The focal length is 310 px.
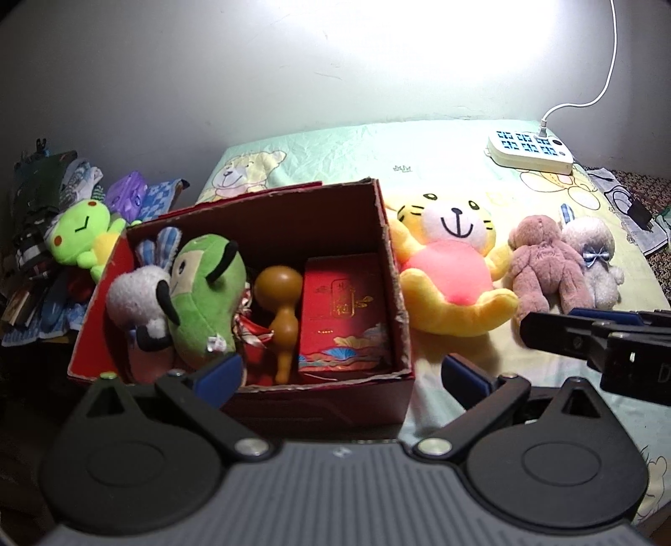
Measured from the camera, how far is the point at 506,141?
47.4 centimetres

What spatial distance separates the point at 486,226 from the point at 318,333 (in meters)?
0.208

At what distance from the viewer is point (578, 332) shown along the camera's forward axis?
0.099 m

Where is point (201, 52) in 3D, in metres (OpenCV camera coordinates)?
(-0.294, -0.462, 0.461)

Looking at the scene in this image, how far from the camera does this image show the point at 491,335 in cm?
30.2

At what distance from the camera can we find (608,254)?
0.278m

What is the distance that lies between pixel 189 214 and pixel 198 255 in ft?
0.202

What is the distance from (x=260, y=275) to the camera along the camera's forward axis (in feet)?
1.039

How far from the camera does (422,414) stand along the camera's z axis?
0.254m

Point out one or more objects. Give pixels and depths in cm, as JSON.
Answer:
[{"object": "red cardboard box", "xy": [398, 319], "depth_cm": 18.7}, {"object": "small red box", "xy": [344, 314], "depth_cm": 28.7}, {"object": "brown bear", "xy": [545, 265], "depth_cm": 29.4}, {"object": "white power strip", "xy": [530, 151], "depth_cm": 45.3}, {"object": "light green frog plush", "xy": [84, 235], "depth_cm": 37.4}, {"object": "brown gourd", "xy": [281, 310], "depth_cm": 31.2}]

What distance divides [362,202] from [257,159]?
389mm

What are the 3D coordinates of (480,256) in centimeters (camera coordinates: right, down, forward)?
(13.7, -2.3, 29.7)

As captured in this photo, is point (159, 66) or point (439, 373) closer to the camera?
point (439, 373)

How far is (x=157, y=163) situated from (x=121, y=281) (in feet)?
1.922

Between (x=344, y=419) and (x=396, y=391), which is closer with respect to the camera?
(x=396, y=391)

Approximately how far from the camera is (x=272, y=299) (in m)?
0.310

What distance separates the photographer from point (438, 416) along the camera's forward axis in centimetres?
24.5

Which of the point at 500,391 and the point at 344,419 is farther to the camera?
the point at 344,419
